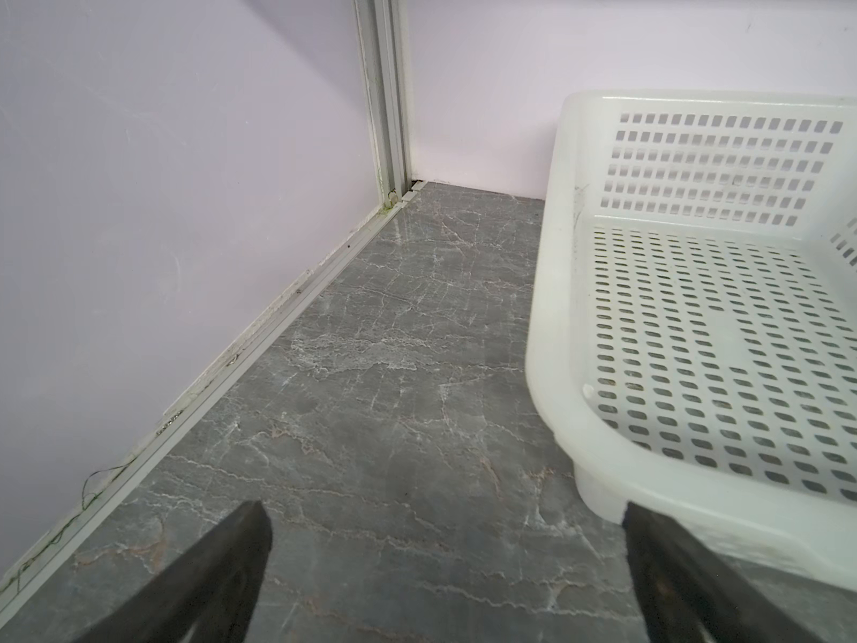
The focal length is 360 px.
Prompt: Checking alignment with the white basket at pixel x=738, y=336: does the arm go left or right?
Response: right

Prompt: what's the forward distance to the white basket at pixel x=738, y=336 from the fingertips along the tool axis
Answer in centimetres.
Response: 15.2 centimetres

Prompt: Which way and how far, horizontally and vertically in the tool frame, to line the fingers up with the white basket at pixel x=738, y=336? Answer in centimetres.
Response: 20.7 centimetres right; 3.5 centimetres down

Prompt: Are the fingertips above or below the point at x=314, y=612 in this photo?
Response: above

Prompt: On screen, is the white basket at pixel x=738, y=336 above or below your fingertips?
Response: above

